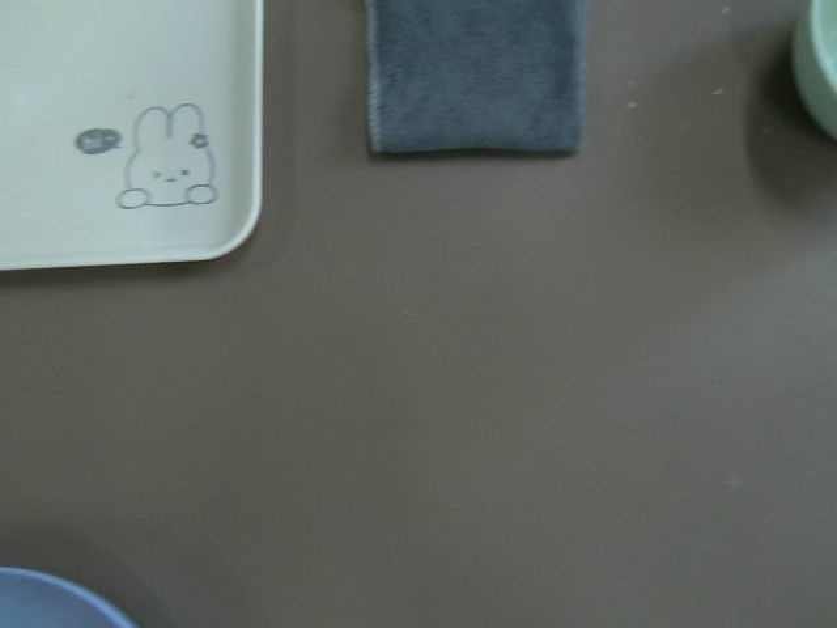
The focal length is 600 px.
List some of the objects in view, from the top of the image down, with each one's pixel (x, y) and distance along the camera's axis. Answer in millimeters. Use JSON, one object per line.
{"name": "gray cloth", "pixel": [444, 75], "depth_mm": 349}
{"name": "white plastic tray", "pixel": [131, 130], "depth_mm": 366}

